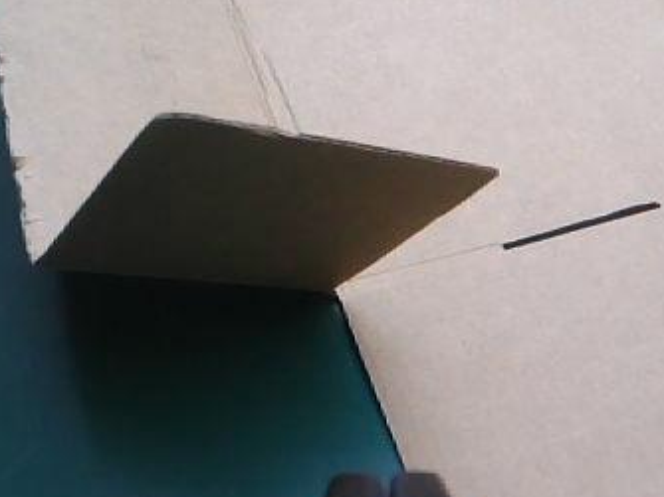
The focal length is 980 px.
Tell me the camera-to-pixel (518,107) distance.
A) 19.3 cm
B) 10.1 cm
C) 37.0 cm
C) 37.0 cm
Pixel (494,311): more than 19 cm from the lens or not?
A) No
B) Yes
B) Yes
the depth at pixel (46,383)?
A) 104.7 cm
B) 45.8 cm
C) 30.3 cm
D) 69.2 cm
C) 30.3 cm
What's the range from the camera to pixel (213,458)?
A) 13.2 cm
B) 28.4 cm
B) 28.4 cm
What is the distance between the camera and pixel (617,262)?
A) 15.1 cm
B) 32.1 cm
B) 32.1 cm
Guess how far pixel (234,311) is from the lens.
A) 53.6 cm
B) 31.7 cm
B) 31.7 cm
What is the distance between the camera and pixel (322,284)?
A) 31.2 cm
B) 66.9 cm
A) 31.2 cm
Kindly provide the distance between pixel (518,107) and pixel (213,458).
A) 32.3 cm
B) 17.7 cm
B) 17.7 cm
